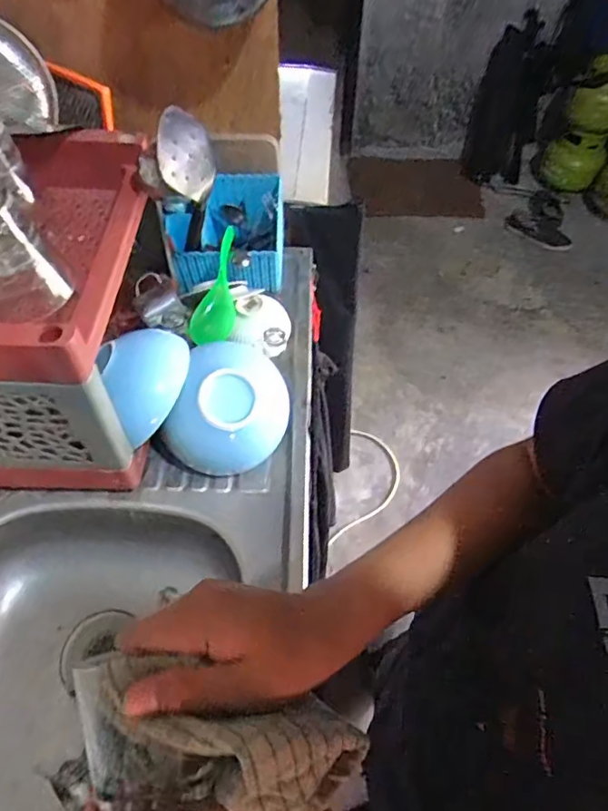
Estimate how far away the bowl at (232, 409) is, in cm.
71.3
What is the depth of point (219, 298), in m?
0.772
